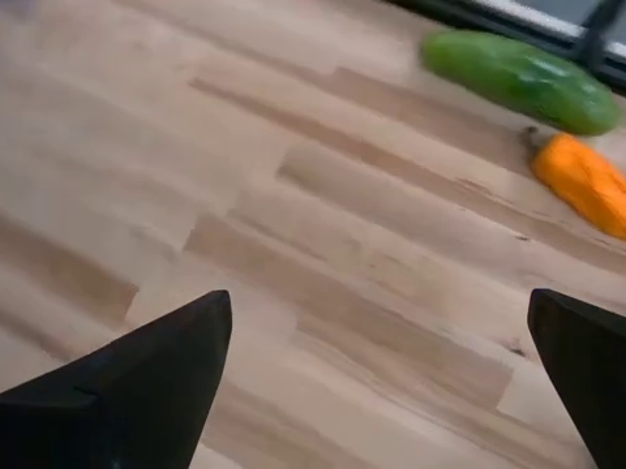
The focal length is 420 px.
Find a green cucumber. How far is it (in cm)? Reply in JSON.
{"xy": [524, 78], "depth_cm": 31.9}
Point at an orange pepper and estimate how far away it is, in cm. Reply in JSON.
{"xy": [573, 170], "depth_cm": 31.4}
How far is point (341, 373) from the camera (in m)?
0.340
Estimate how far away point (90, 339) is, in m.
0.360
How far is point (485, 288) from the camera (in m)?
0.339
